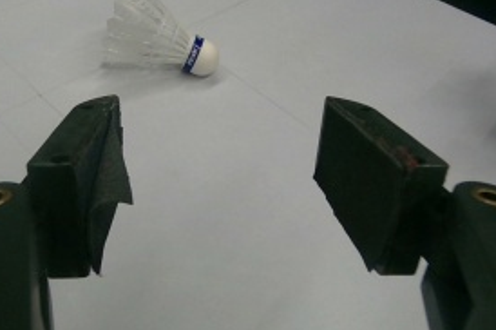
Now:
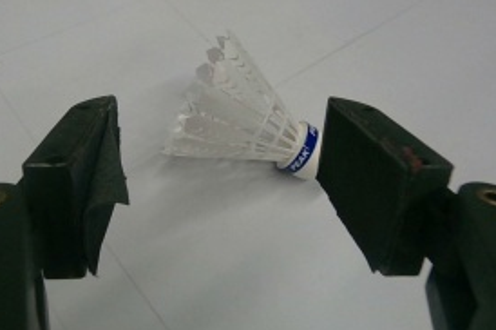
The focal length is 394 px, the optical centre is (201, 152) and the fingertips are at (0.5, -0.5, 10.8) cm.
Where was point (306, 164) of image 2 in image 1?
[198, 59]
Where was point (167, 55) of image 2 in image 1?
[102, 14]
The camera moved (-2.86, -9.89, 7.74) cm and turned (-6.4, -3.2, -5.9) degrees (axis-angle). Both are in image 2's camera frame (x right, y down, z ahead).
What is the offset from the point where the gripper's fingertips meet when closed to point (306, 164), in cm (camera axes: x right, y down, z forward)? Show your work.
Same point in image 1: (198, 59)
Lens distortion: small
With the camera's turn undone = (198, 59) rotated by (6.4, 3.2, 5.9) degrees = (233, 12)
Parallax in y = 12 − 164 = -152 px
Pixels from centre = 12 − 152 = -140 px
Depth = (focal length × move down − pixels from centre × move ahead) ÷ parallax = (394 × (-9.89) − (-140) × 7.74) ÷ (-152) = (-3896.66 − (-1083.6)) ÷ (-152) = -2813.06 ÷ (-152) = 18.5 cm
Right of the camera = (x − centre x) × depth ÷ focal length = (306 − 201) × 18.5 ÷ 394 = 4.9 cm
Down from the camera = (y − centre y) × depth ÷ focal length = (164 − 152) × 18.5 ÷ 394 = 0.6 cm
From the fingertips = (right, down, depth) − fingertips = (4.9, 0.6, 18.5) − (0.5, -0.5, 10.8) = (4.4, 1.1, 7.7) cm
Between the fingers? no
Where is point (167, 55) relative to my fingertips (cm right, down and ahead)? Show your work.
Same point in image 1: (102, 14)
Lens distortion: small
With the camera's turn undone = (102, 14) rotated by (6.4, 3.2, 5.9) degrees = (138, -44)
Parallax in y = -44 − 55 = -99 px
Pixels from centre = -44 − 152 = -196 px
Depth = (focal length × move down − pixels from centre × move ahead) ÷ parallax = (394 × (-9.89) − (-196) × 7.74) ÷ (-99) = (-3896.66 − (-1517.04)) ÷ (-99) = -2379.62 ÷ (-99) = 24.0 cm
Right of the camera = (x − centre x) × depth ÷ focal length = (167 − 201) × 24.0 ÷ 394 = -2.1 cm
Down from the camera = (y − centre y) × depth ÷ focal length = (55 − 152) × 24.0 ÷ 394 = -5.9 cm
From the fingertips = (right, down, depth) − fingertips = (-2.1, -5.9, 24.0) − (0.5, -0.5, 10.8) = (-2.6, -5.4, 13.2) cm
Between the fingers? no
